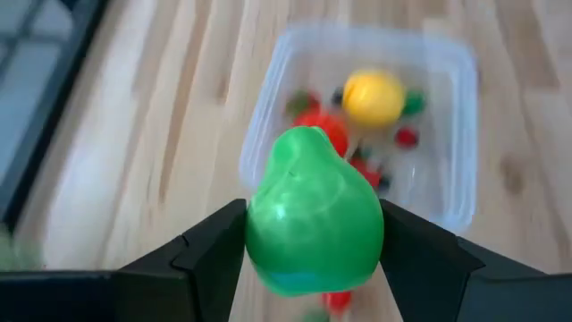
gap fingertips the yellow fruit - 182 millimeters
gap fingertips the green toy pear - 26 millimeters
gap fingertips the red tomato at (336,300) - 157 millimeters
gap fingertips the small red berry at (406,139) - 211 millimeters
